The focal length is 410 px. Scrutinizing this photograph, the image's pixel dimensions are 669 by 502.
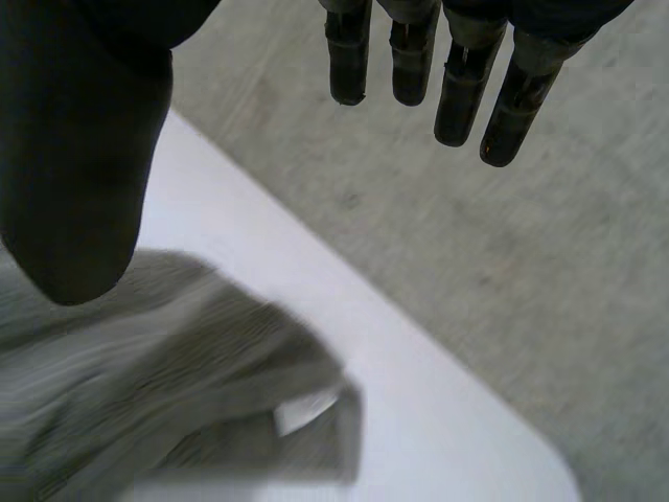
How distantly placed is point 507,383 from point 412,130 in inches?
13.80

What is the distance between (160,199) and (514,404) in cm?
50.5

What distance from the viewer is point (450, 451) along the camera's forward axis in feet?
1.284

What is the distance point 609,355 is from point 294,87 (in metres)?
0.516

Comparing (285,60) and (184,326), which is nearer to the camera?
(184,326)

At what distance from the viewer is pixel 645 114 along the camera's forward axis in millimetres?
424

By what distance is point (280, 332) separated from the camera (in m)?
0.376

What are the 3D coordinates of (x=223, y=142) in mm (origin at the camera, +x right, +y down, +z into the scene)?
(-157, -153, 601)

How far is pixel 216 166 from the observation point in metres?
0.560

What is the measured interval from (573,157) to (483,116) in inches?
4.26

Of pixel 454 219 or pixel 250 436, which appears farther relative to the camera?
pixel 454 219

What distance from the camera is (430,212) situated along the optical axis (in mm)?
523

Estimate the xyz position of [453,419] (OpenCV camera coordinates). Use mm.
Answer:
(131, 184, 438)

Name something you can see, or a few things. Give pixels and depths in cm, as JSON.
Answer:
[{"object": "towel", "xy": [158, 388], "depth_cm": 24.7}]

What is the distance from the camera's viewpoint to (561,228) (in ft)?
1.560

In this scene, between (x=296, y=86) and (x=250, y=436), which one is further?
(x=296, y=86)

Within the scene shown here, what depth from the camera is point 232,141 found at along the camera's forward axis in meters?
0.595

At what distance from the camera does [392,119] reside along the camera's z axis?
513 mm
